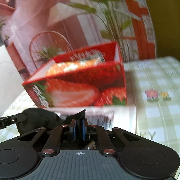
### Which object has the greater depth, the spot at (109,47) or the green-and-white checked cloth near (164,77)?
spot at (109,47)

### Please determine how far apart the spot at (120,96) and the green-and-white checked cloth near (164,77) are. [cm]
22.1

### Depth estimate for the spot at (58,14), please. [cm]
49.0

### Estimate how far from the lens the spot at (166,122) is. [cm]
18.0

### Depth of the spot at (154,42) minus depth of the spot at (63,73) in cm?
21.2

### I need to know: is the spot at (120,96) nearer the camera than the spot at (12,84) is? Answer yes or no.
yes

